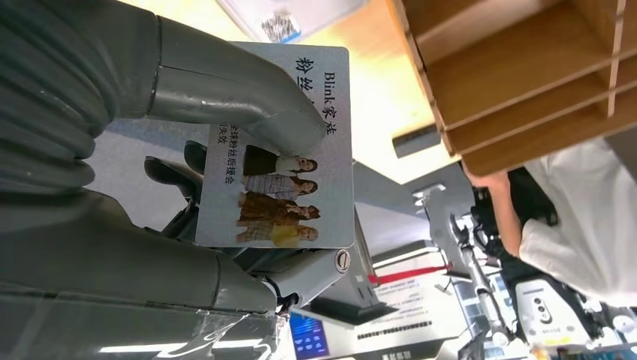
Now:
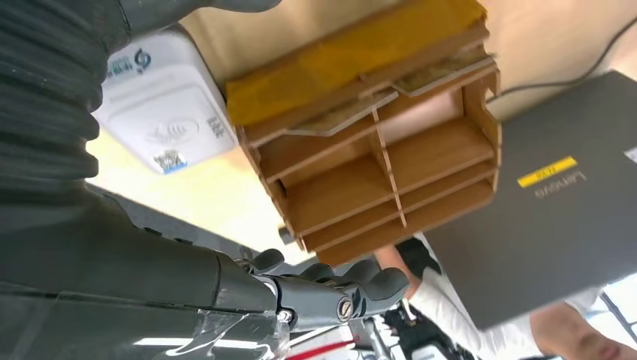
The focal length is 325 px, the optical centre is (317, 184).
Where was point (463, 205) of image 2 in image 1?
out of view
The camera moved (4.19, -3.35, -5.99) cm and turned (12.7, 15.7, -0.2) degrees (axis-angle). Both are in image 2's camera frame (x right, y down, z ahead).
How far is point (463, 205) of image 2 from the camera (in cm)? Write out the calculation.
Same point in image 1: out of view, so can't triangulate
Estimated depth ≈ 32.4 cm
